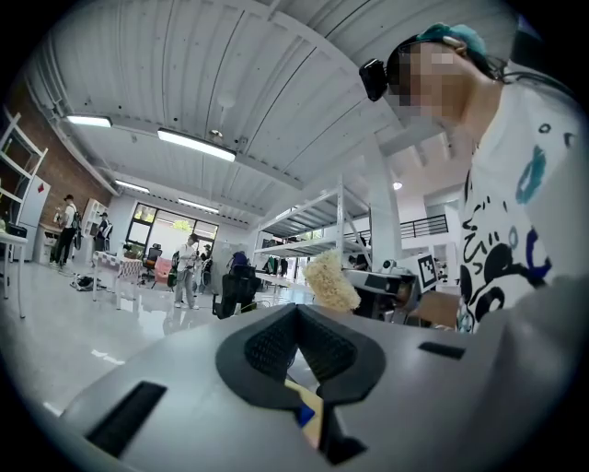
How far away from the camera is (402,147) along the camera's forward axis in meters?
1.317

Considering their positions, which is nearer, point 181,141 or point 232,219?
point 181,141

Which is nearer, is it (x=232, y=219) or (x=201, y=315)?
(x=201, y=315)

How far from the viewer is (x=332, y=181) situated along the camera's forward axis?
7.202 feet

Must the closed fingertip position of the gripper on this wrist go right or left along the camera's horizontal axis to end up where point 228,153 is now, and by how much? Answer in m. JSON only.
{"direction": "left", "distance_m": 0.923}

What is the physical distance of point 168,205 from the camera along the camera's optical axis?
406.0 centimetres

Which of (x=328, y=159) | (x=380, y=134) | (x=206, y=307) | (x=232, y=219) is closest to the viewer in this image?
(x=380, y=134)

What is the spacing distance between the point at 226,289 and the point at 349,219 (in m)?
1.643

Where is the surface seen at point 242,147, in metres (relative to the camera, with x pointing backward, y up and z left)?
(-2.027, 1.475, 0.853)

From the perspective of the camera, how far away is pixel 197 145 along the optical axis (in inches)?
59.38

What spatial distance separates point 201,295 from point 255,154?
402.6 cm

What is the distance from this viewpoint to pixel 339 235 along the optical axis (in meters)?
1.053

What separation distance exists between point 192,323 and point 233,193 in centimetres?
318.2

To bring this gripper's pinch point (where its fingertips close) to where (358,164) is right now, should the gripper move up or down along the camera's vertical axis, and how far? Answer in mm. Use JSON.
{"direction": "up", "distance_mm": 1106}

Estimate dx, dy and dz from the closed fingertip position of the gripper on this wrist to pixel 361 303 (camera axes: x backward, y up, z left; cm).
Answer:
(-11.8, -7.3, -11.7)

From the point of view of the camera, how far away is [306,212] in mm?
1755

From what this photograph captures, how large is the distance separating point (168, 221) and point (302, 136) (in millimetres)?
5347

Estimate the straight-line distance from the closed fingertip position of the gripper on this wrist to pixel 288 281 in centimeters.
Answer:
147.3

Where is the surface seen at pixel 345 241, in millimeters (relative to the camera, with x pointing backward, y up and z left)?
(-1174, -59, -453)

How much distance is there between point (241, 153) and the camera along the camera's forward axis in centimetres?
215.8

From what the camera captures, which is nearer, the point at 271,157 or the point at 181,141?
the point at 181,141

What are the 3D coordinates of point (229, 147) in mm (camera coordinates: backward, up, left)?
(-2041, 1498, 1097)

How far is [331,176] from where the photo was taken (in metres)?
2.154

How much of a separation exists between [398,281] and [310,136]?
214.9cm

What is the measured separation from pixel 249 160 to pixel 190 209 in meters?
3.890

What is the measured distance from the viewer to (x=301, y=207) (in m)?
1.641

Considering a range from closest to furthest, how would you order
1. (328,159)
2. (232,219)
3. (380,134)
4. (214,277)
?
(380,134) < (328,159) < (214,277) < (232,219)
